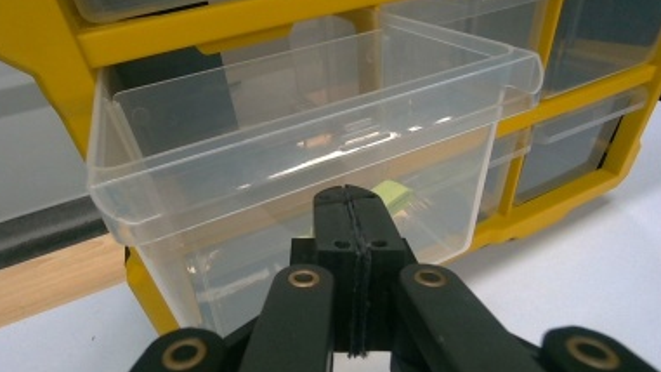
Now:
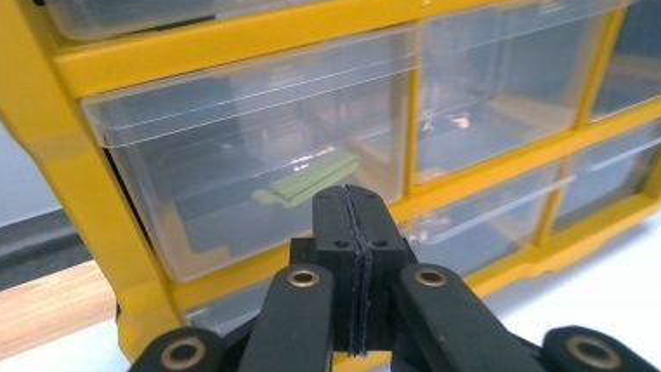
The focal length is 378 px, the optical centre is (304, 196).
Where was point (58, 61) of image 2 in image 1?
[80, 38]
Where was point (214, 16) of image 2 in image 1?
[207, 2]
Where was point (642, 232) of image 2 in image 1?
[605, 204]
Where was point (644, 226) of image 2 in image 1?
[606, 199]
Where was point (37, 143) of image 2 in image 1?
[64, 103]
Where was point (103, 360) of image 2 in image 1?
[112, 317]
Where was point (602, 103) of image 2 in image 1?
[555, 82]
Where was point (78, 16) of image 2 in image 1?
[96, 3]
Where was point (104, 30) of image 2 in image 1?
[116, 14]
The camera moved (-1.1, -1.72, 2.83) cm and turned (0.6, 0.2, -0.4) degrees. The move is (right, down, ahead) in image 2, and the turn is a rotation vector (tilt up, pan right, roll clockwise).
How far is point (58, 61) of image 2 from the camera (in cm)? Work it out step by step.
In image 1: (80, 38)
Lens distortion: small
With the camera's turn undone = (80, 38) rotated by (-0.6, -0.2, 0.4) degrees = (80, 41)
Parallax in x = 80 - 58 = 22 px
Pixels from centre = 80 - 304 = -224 px
Depth = (focal length * move right - pixels from centre * move ahead) / parallax = (378 * (-1.1) - (-224) * 2.83) / 22 = (-415.8 - (-633.92)) / 22 = 218.12 / 22 = 9.9 cm
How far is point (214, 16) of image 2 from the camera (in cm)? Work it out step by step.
In image 1: (207, 2)
Lens distortion: small
With the camera's turn undone = (207, 2) rotated by (-0.6, -0.2, 0.4) degrees = (207, 6)
Parallax in y = 6 - 16 = -10 px
Pixels from centre = 6 - 196 = -190 px
Depth = (focal length * move down - pixels from centre * move ahead) / parallax = (378 * (-1.72) - (-190) * 2.83) / (-10) = (-650.16 - (-537.7)) / (-10) = -112.46 / (-10) = 11.2 cm
